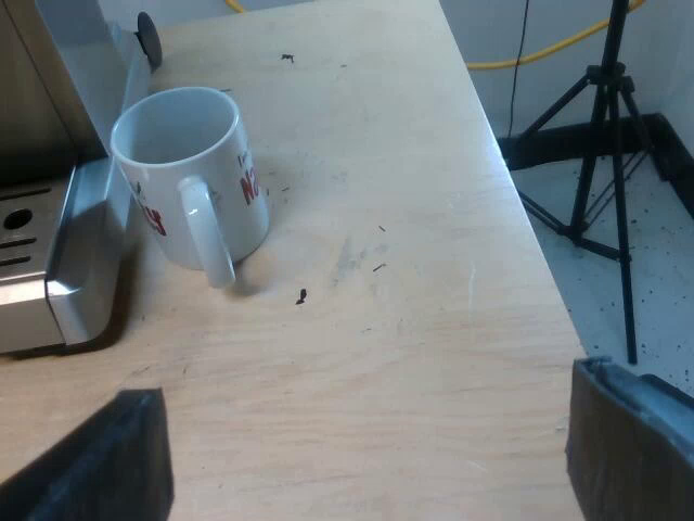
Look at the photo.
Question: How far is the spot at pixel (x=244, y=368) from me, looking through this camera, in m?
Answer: Maybe 0.406 m.

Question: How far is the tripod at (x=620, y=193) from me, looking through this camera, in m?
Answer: Maybe 1.199 m.

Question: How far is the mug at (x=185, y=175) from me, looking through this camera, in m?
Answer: Maybe 0.398 m.

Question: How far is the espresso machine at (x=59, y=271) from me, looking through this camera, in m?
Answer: Maybe 0.398 m.

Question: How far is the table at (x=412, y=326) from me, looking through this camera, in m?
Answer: Maybe 0.414 m.

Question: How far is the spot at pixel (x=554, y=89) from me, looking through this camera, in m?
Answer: Maybe 1.422 m.

